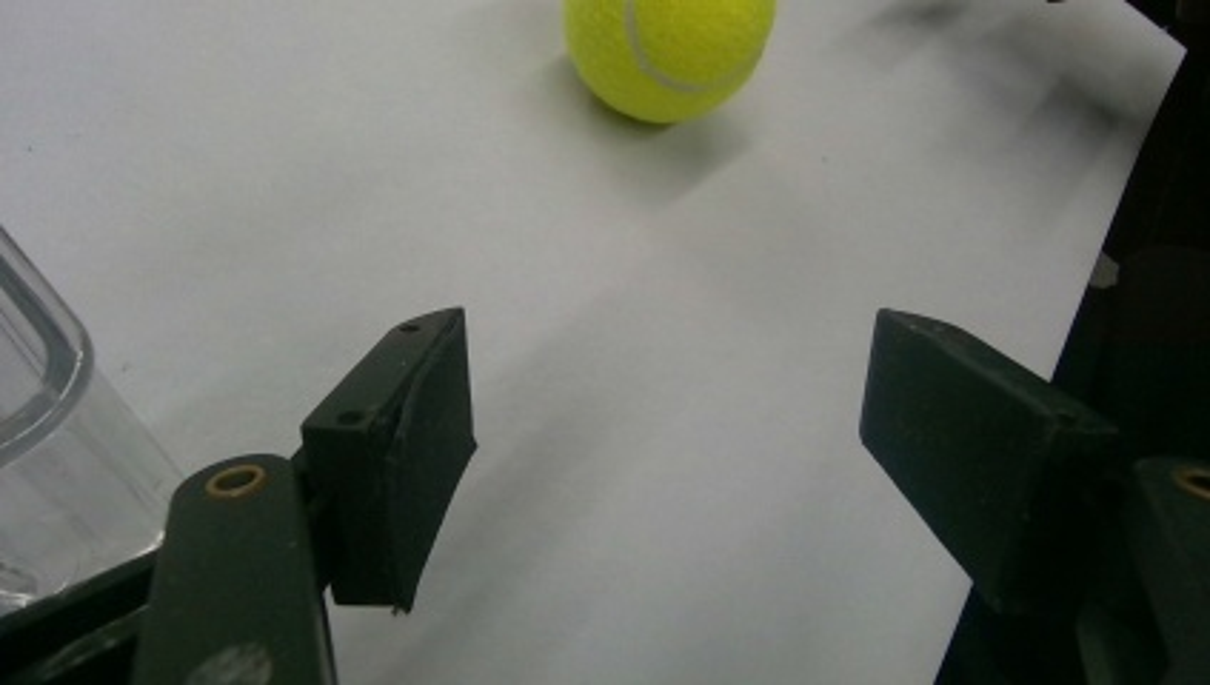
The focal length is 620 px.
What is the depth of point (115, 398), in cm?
13.0
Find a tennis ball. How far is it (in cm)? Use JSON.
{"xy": [666, 52], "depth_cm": 17.5}
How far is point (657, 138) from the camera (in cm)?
21.9
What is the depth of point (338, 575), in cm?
7.2
